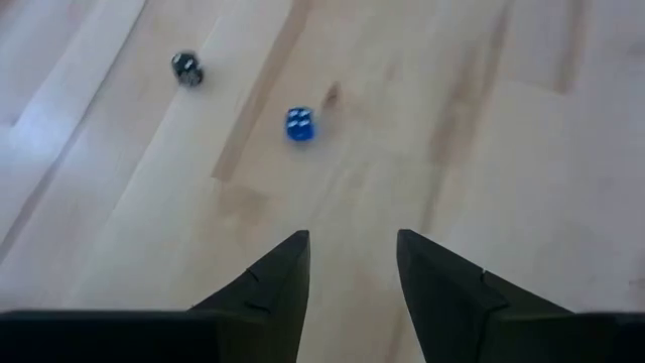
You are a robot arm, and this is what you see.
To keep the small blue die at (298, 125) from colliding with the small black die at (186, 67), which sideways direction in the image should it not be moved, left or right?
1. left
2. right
1
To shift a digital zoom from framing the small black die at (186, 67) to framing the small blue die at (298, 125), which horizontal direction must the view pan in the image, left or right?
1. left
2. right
2
